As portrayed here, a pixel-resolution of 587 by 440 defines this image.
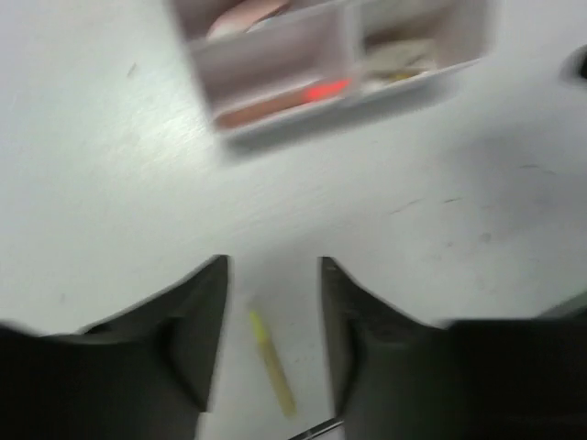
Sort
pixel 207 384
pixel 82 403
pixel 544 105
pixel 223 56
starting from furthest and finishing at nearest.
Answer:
pixel 544 105
pixel 223 56
pixel 207 384
pixel 82 403

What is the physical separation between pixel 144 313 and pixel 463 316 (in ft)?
1.075

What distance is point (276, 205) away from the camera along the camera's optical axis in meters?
0.299

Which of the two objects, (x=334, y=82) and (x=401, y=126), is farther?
(x=401, y=126)

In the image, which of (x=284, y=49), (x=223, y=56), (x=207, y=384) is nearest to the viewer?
(x=207, y=384)

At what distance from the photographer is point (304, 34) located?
0.737ft

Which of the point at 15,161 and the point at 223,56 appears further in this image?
the point at 15,161

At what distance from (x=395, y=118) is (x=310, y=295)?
0.168m

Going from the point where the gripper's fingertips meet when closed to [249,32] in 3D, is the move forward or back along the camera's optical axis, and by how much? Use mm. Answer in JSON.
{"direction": "forward", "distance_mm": 46}

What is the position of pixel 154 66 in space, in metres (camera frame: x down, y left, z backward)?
(-0.120, 0.101, -0.273)

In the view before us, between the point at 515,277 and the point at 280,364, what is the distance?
235 mm

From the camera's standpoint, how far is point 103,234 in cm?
28.4

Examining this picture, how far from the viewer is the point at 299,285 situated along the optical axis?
0.311 meters

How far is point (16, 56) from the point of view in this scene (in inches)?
10.25

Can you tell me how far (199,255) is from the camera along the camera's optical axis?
0.296 metres

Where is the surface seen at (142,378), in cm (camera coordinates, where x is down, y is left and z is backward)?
(2.8, 2.6, -6.5)

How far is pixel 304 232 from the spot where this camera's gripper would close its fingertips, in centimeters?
15.8

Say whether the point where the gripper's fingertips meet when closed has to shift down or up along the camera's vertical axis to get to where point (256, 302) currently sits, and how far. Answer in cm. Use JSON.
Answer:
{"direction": "down", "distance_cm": 5.0}

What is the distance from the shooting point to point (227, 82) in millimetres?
273

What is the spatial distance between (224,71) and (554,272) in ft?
1.152

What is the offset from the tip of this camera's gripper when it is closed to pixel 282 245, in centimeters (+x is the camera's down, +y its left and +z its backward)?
(0.2, -0.1, -15.5)

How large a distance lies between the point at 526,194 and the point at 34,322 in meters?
0.438

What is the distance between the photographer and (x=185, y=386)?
0.091 metres

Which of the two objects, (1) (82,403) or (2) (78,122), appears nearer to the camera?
(1) (82,403)

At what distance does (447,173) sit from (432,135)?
3.6 cm

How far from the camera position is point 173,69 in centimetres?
27.5

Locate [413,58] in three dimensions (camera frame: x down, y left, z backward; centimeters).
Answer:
(-12.3, -9.4, -26.7)
